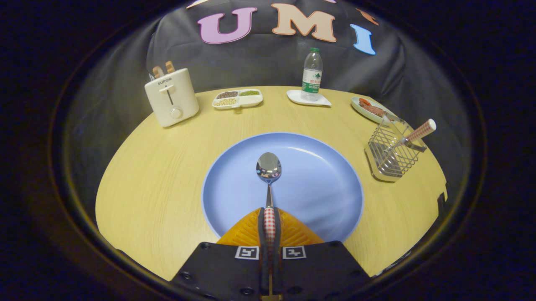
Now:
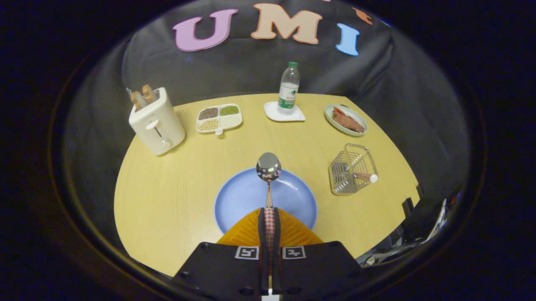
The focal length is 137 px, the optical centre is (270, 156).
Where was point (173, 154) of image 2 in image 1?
[182, 127]
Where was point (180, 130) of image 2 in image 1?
[194, 101]
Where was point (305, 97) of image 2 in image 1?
[328, 91]
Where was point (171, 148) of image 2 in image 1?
[181, 120]
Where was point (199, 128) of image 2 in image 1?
[215, 104]
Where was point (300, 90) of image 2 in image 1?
[323, 83]
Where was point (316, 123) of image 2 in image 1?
[343, 111]
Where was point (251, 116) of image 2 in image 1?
[273, 99]
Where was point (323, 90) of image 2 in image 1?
[346, 88]
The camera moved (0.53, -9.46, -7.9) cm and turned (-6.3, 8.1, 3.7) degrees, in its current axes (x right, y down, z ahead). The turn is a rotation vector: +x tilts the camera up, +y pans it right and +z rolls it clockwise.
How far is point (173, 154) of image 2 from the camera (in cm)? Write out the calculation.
Match in image 1: (182, 127)
Lens distortion: too large to triangulate
Depth ~ 33.1 cm
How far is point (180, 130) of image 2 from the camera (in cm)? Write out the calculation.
Match in image 1: (194, 101)
Lens distortion: too large to triangulate
Depth ~ 33.2 cm
